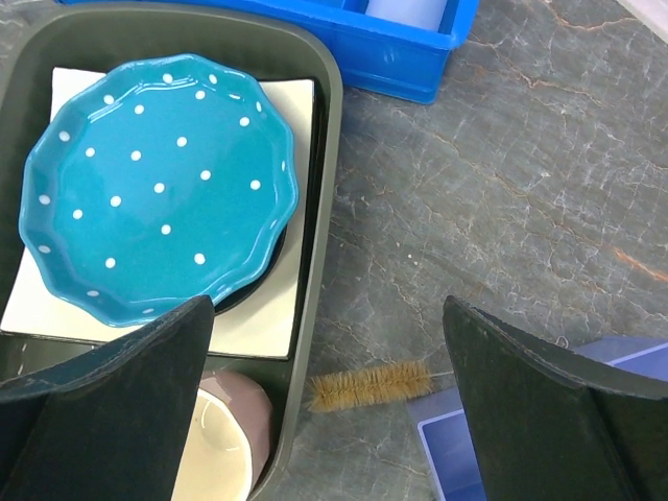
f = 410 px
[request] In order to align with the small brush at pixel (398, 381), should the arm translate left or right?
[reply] Right, that's it.
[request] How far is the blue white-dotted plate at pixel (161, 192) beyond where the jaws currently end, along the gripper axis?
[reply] Still 0.141 metres.
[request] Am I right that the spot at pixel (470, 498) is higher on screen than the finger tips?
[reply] No.
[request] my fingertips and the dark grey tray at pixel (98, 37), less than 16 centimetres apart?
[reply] no
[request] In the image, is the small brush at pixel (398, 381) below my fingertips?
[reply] Yes.
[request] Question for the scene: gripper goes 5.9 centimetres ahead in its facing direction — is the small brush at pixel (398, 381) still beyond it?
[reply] no
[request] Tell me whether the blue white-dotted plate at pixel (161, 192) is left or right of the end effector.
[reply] Left, I think.
